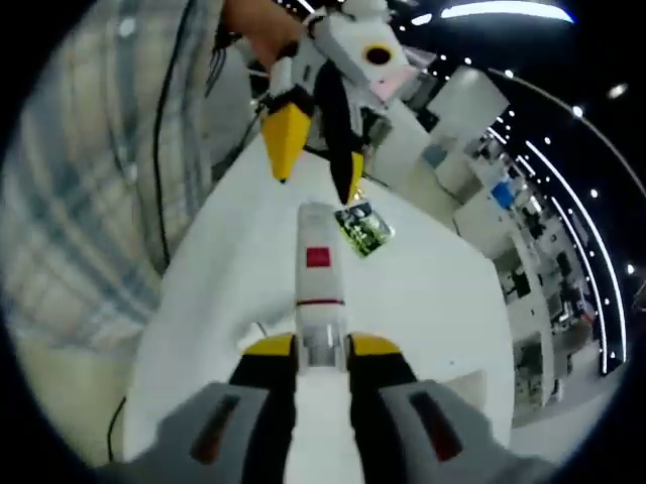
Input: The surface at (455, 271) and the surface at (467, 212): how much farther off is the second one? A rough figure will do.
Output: 1861 mm
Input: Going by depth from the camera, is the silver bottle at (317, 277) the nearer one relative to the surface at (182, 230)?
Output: yes
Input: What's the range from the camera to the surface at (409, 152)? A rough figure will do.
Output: 1843 mm
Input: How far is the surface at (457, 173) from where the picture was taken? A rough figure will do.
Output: 2938 mm
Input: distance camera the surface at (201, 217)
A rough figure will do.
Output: 306 mm
